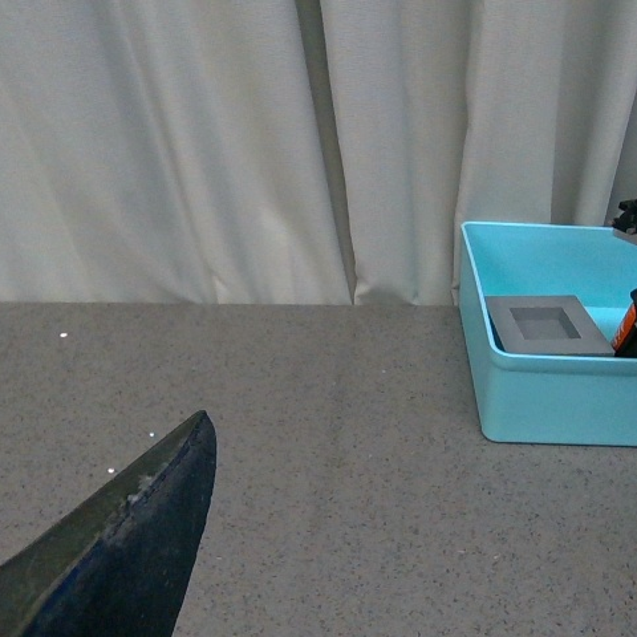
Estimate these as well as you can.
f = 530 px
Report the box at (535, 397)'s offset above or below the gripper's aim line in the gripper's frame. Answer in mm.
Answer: Down: 187 mm.
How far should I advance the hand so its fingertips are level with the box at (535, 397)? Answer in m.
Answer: 0.251 m.
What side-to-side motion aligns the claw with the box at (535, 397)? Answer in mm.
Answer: Right: 111 mm.
